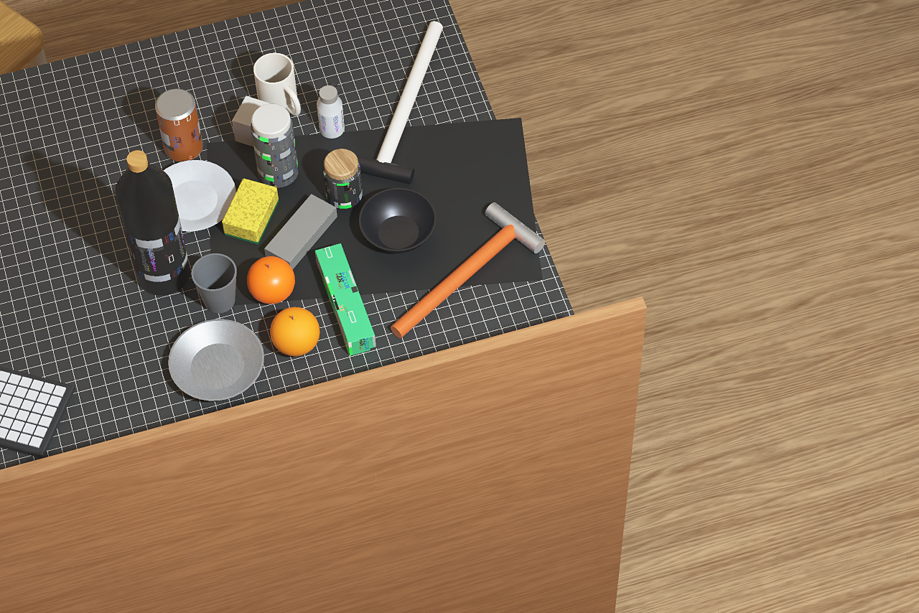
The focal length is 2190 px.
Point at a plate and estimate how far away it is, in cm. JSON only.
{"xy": [200, 193], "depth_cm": 363.6}
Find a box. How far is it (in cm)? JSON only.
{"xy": [345, 299], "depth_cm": 347.5}
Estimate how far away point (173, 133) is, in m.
3.608
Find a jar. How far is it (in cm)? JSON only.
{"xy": [342, 179], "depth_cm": 354.7}
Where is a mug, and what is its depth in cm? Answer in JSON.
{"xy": [276, 82], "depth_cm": 374.7}
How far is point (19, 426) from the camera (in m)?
3.385
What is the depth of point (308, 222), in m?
3.571
